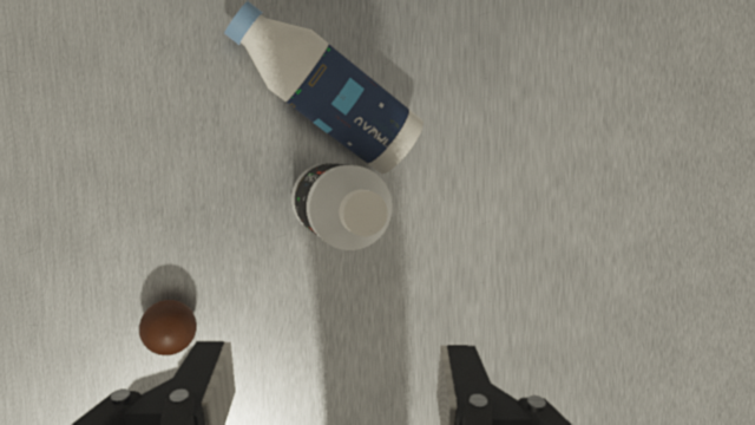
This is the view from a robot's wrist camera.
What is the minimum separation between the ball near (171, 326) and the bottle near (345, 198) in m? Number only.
0.110
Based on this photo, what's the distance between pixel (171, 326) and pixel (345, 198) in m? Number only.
0.168
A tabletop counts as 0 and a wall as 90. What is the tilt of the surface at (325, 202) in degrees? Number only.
55
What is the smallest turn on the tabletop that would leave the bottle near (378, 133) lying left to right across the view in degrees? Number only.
36
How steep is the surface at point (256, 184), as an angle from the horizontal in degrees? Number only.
0
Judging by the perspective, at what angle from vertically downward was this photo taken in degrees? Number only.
18
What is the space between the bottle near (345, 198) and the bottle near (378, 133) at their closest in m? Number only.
0.011
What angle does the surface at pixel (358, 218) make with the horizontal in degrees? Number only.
0
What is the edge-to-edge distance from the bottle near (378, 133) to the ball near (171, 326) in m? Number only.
0.174
